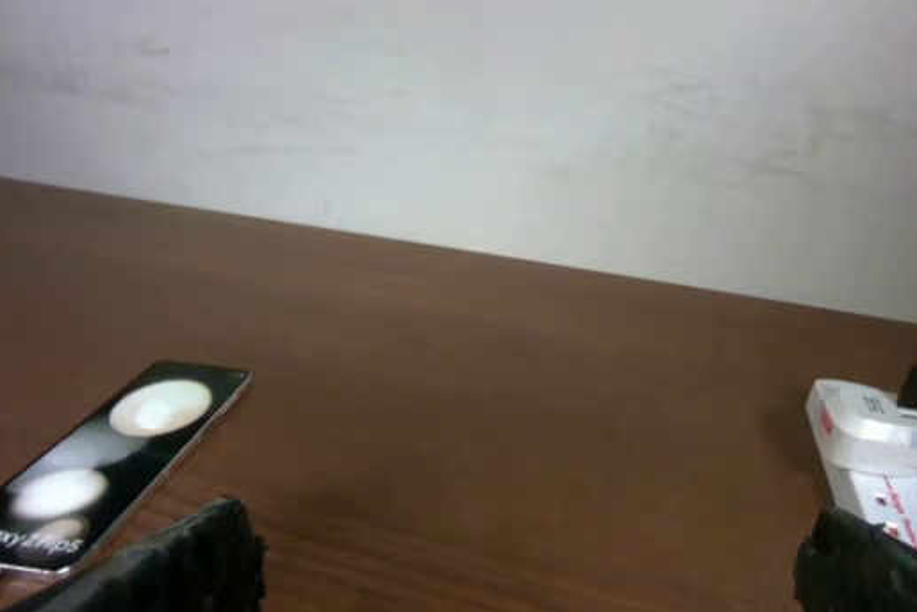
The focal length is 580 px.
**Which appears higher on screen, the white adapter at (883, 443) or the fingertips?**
the white adapter at (883, 443)

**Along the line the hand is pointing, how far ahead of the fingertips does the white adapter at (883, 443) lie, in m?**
0.199 m

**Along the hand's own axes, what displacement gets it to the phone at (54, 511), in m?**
left by 0.244 m / down by 0.137 m / forward by 0.149 m

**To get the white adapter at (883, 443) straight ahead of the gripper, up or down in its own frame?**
down

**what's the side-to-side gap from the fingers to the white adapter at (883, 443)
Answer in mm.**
right by 198 mm

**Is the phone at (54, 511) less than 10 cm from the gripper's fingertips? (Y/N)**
N

